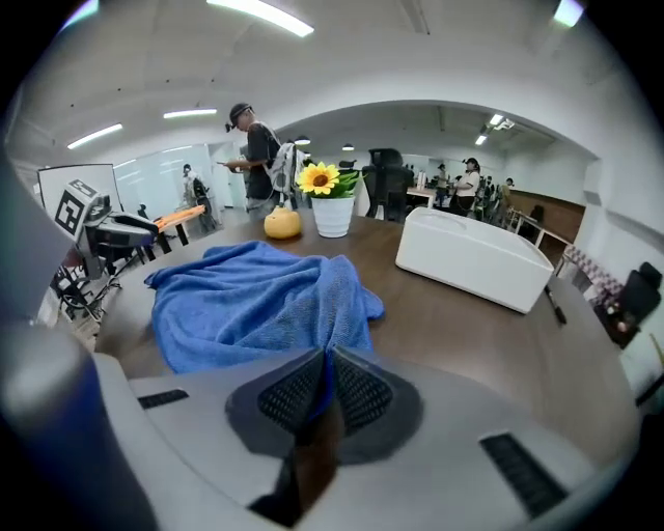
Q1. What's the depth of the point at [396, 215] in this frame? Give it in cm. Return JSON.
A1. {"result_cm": 141.7}

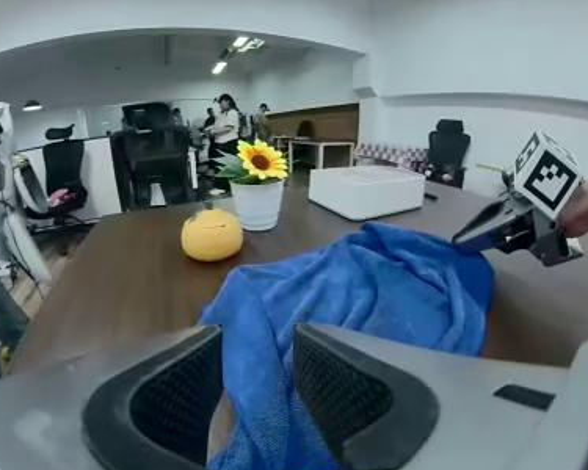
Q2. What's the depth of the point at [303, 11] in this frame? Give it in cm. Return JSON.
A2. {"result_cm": 221.8}

